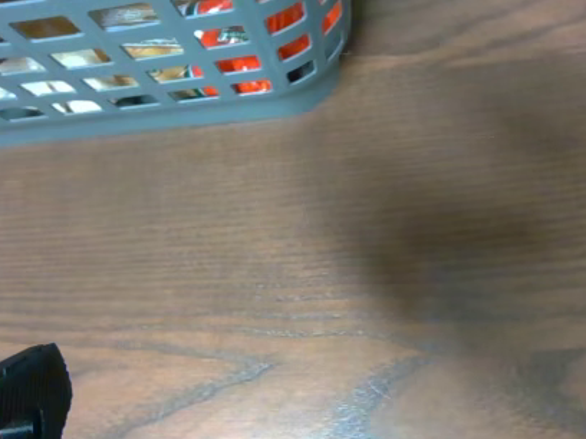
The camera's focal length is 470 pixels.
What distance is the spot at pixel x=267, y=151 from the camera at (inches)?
~12 inches.
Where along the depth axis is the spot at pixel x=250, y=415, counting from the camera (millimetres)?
~254 millimetres.
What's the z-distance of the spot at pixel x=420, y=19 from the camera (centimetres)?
~31 centimetres.
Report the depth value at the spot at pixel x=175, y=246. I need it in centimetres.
~30 centimetres.
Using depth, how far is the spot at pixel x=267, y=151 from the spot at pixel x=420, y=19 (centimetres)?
~14 centimetres.
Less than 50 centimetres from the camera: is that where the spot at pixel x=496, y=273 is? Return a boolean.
True
